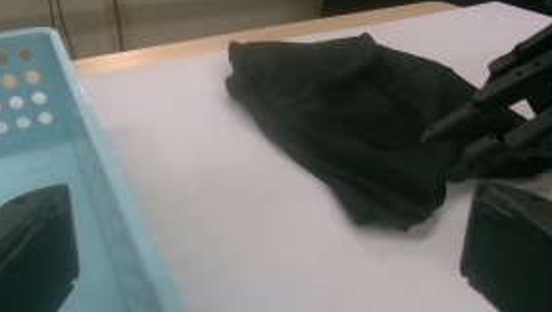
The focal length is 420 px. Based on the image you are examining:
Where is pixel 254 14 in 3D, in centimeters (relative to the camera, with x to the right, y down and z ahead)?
(-9.1, -57.6, 172.8)

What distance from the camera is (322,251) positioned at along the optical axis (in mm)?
236

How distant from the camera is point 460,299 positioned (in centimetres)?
21.8

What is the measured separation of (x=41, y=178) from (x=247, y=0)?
1.544 m

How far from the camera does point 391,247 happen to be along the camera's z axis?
24.3 cm

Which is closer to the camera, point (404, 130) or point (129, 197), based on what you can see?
point (129, 197)

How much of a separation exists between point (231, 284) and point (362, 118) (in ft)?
0.521

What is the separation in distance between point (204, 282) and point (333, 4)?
60.07 inches

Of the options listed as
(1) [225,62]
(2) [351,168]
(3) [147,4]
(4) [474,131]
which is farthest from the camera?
(3) [147,4]

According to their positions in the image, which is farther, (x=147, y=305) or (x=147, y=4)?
(x=147, y=4)

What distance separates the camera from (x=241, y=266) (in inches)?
8.73

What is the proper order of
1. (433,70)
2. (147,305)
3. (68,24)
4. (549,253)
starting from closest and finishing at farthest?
(549,253) → (147,305) → (433,70) → (68,24)

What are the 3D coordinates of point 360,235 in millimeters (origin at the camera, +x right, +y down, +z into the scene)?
(48, 47, 249)

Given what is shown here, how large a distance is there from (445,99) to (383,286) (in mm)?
176

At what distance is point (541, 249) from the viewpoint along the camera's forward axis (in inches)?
2.99

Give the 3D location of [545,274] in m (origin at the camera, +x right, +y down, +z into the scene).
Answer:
(0.046, 0.020, 0.076)

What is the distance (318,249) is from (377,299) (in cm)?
4.1

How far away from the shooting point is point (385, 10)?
689 mm

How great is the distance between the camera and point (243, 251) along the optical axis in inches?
9.09

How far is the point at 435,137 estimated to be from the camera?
301mm

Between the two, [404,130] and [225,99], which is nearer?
[404,130]

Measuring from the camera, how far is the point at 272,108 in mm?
327

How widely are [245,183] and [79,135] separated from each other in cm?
11.0
